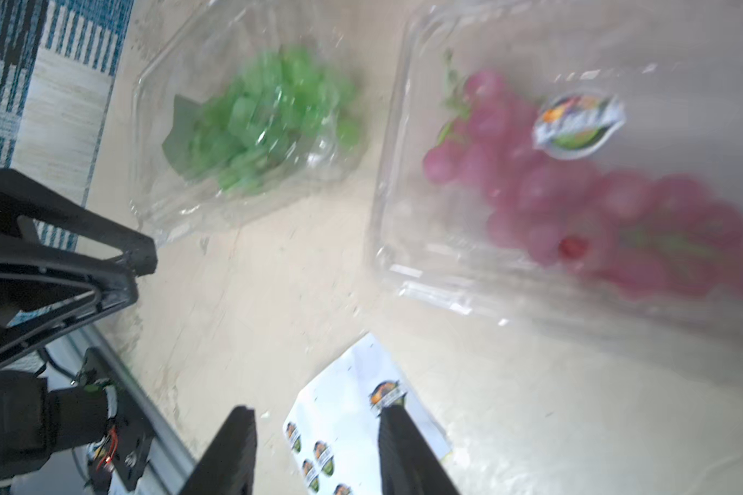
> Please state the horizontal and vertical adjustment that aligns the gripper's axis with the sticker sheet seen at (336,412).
1.1 centimetres to the right and 13.0 centimetres down
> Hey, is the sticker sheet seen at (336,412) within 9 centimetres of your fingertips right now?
no
